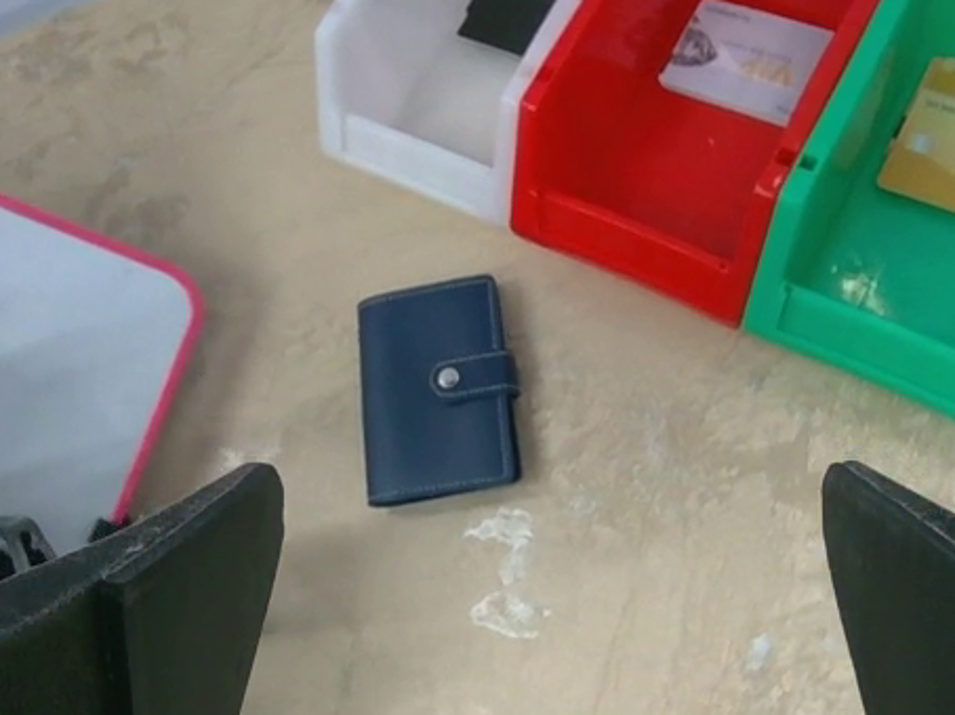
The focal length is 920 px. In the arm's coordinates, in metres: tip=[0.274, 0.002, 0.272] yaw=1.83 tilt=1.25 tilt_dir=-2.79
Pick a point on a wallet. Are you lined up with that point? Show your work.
Wallet: at (440, 371)
Where the gripper would land if lowered vertically: (723, 624)
Error right in the image ≈ -0.122 m
Error up in the image ≈ 0.117 m
Image right, in the arm's axes = (cos(yaw), sin(yaw)) = (cos(1.83), sin(1.83)) = (-0.256, 0.967)
Image up, in the arm's axes = (-sin(yaw), cos(yaw)) = (-0.967, -0.256)
Move = error right × image right + error up × image up = -0.122 × (-0.256, 0.967) + 0.117 × (-0.967, -0.256) = (-0.082, -0.148) m
New position = tip + move = (0.274, 0.002) + (-0.082, -0.148) = (0.192, -0.146) m
Distance to move = √((-0.082)² + (-0.148)²) = 0.169 m
Lined up (within 0.02 m)? 0.169 ≥ 0.02, so no
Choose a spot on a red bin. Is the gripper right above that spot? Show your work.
Red bin: at (651, 167)
Where the gripper would land if lowered vertically: (723, 624)
Error right in the image ≈ -0.021 m
Error up in the image ≈ 0.221 m
Image right, in the arm's axes = (cos(yaw), sin(yaw)) = (cos(1.83), sin(1.83)) = (-0.256, 0.967)
Image up, in the arm's axes = (-sin(yaw), cos(yaw)) = (-0.967, -0.256)
Move = error right × image right + error up × image up = -0.021 × (-0.256, 0.967) + 0.221 × (-0.967, -0.256) = (-0.208, -0.077) m
New position = tip + move = (0.274, 0.002) + (-0.208, -0.077) = (0.066, -0.075) m
Distance to move = √((-0.208)² + (-0.077)²) = 0.222 m
Lined up (within 0.02 m)? 0.222 ≥ 0.02, so no
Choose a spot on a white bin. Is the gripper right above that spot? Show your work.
White bin: at (421, 89)
Where the gripper would land if lowered vertically: (723, 624)
Error right in the image ≈ -0.146 m
Error up in the image ≈ 0.291 m
Image right, in the arm's axes = (cos(yaw), sin(yaw)) = (cos(1.83), sin(1.83)) = (-0.256, 0.967)
Image up, in the arm's axes = (-sin(yaw), cos(yaw)) = (-0.967, -0.256)
Move = error right × image right + error up × image up = -0.146 × (-0.256, 0.967) + 0.291 × (-0.967, -0.256) = (-0.244, -0.216) m
New position = tip + move = (0.274, 0.002) + (-0.244, -0.216) = (0.030, -0.214) m
Distance to move = √((-0.244)² + (-0.216)²) = 0.326 m
Lined up (within 0.02 m)? 0.326 ≥ 0.02, so no
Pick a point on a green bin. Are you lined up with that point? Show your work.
Green bin: at (947, 308)
Where the gripper would land if lowered vertically: (723, 624)
Error right in the image ≈ 0.106 m
Error up in the image ≈ 0.131 m
Image right, in the arm's axes = (cos(yaw), sin(yaw)) = (cos(1.83), sin(1.83)) = (-0.256, 0.967)
Image up, in the arm's axes = (-sin(yaw), cos(yaw)) = (-0.967, -0.256)
Move = error right × image right + error up × image up = 0.106 × (-0.256, 0.967) + 0.131 × (-0.967, -0.256) = (-0.154, 0.069) m
New position = tip + move = (0.274, 0.002) + (-0.154, 0.069) = (0.120, 0.071) m
Distance to move = √((-0.154)² + 0.069²) = 0.169 m
Lined up (within 0.02 m)? 0.169 ≥ 0.02, so no
